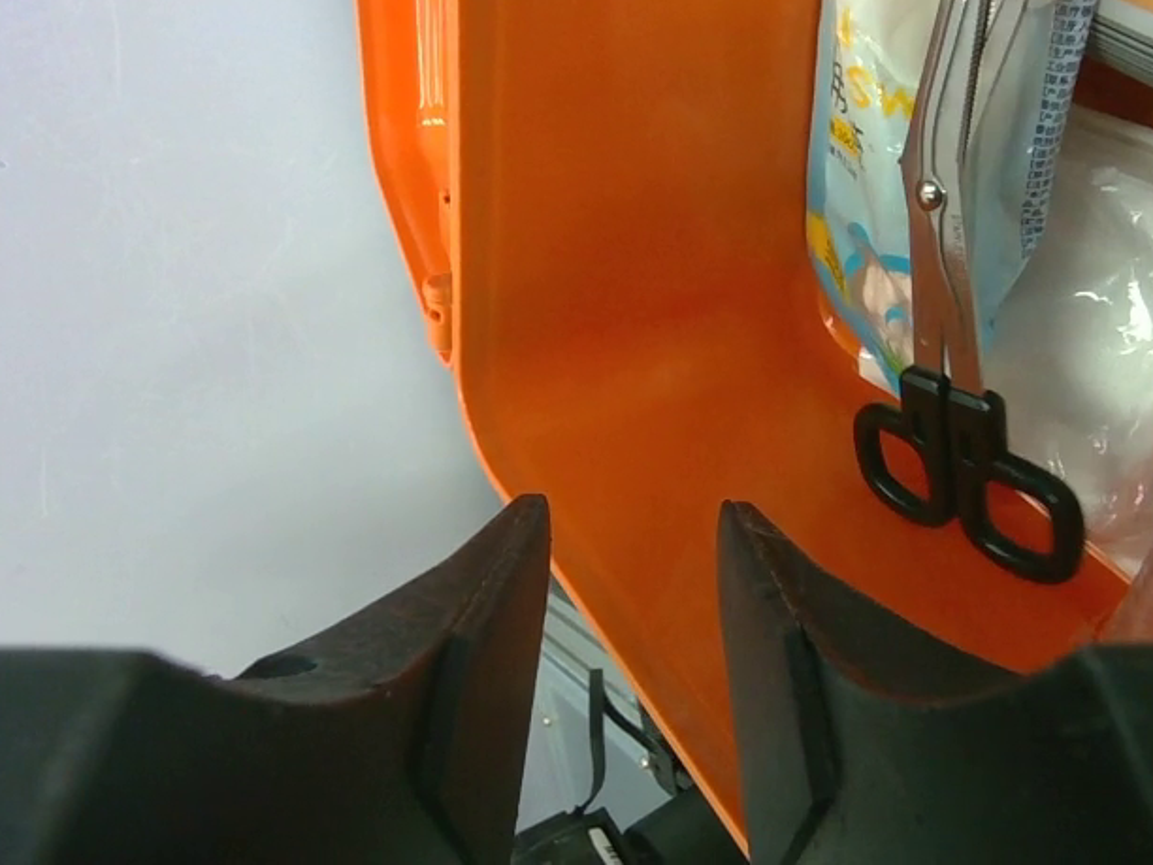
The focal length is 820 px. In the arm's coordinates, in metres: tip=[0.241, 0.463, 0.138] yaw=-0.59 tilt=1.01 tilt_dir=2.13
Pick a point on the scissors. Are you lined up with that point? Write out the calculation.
Scissors: at (941, 281)
Spot straight below the gripper: (911, 397)
Error right in the image ≈ 0.006 m
Error up in the image ≈ 0.031 m
Image right, in the arm's axes = (cos(yaw), sin(yaw)) = (cos(-0.59), sin(-0.59)) = (0.831, -0.556)
Image up, in the arm's axes = (-sin(yaw), cos(yaw)) = (0.556, 0.831)
Move = error right · image right + error up · image up = 0.006 · (0.831, -0.556) + 0.031 · (0.556, 0.831) = (0.022, 0.022) m
New position = tip + move = (0.241, 0.463) + (0.022, 0.022) = (0.263, 0.485) m
Distance to move = √(0.022² + 0.022²) = 0.031 m
Lined up (within 0.02 m)? 0.031 ≥ 0.02, so no
